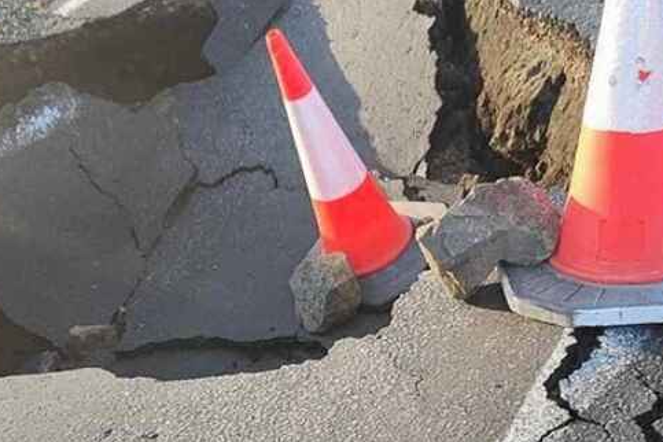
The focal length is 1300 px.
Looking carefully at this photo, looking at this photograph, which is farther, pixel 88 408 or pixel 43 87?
pixel 43 87

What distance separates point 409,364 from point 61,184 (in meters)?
2.77

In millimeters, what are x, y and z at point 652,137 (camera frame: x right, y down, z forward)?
(917, -240, 3746)

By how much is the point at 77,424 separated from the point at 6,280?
6.49 ft

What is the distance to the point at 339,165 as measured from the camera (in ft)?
14.5

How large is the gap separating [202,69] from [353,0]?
837 mm

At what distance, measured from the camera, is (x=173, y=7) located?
6.58 m

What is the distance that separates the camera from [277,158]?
19.9 feet

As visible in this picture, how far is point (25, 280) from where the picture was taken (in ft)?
18.2

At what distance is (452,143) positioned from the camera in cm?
570

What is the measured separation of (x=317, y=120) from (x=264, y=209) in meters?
1.53

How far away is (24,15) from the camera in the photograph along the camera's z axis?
6563mm

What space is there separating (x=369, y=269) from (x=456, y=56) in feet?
6.03

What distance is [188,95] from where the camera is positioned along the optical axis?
645cm

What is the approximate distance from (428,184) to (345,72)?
99cm

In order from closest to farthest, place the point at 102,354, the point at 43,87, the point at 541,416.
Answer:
1. the point at 541,416
2. the point at 102,354
3. the point at 43,87

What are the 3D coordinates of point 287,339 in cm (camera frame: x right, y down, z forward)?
(-17, 44, 495)

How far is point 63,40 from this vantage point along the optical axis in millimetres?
6291

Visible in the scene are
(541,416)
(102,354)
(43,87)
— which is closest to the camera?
(541,416)

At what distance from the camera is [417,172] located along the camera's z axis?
5.62 meters

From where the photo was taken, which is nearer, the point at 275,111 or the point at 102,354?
the point at 102,354

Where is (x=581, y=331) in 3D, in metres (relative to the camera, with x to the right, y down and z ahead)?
(0.70, 0.30, 3.71)

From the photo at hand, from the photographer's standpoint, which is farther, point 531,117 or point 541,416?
point 531,117
